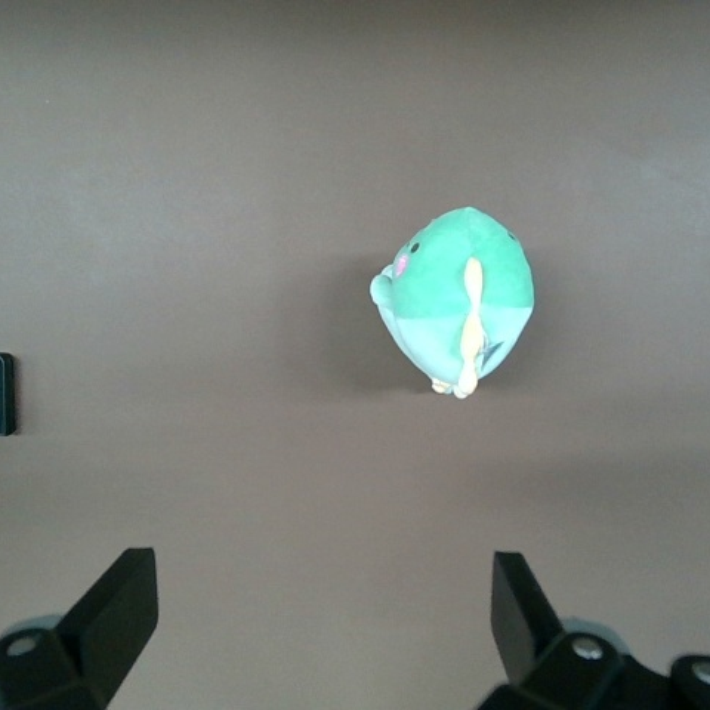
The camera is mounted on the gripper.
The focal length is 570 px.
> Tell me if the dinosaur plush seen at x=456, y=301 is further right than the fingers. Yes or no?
yes
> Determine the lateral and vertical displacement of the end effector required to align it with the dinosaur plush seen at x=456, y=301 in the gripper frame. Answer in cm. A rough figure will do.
right 7 cm; up 7 cm
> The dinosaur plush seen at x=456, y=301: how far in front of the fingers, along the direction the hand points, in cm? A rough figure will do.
24 cm
